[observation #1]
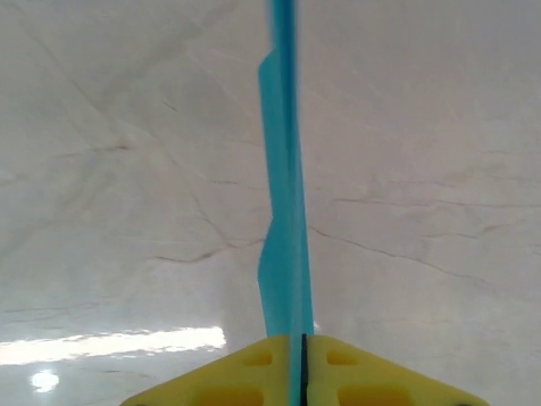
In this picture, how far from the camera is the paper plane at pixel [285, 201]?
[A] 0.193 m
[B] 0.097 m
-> A
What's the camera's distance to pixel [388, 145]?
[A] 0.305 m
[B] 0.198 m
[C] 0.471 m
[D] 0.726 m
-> B
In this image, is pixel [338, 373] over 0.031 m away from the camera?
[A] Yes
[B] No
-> A
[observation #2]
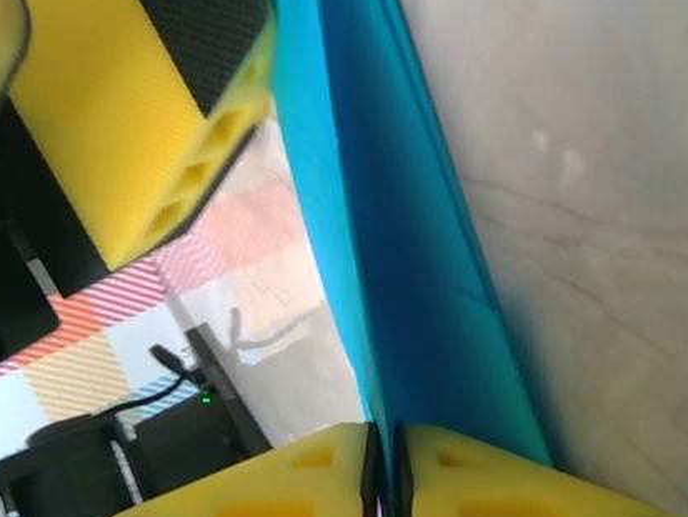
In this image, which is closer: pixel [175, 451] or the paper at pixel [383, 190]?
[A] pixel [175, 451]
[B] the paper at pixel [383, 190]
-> B
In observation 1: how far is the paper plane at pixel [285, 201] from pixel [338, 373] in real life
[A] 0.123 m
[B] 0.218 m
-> A
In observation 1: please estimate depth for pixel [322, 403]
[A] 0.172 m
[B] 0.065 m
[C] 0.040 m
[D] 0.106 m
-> B
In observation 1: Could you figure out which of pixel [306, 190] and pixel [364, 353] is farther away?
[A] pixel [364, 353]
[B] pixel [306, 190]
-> B
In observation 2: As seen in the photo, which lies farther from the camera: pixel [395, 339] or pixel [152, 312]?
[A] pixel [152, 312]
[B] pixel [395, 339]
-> A
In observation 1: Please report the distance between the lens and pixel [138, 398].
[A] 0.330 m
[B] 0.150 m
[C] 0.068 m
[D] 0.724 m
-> C
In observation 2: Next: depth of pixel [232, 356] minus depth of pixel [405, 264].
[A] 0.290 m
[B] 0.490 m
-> A
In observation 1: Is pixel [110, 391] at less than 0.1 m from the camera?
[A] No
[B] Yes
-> A
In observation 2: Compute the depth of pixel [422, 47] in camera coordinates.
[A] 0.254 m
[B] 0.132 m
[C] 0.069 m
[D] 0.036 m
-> C
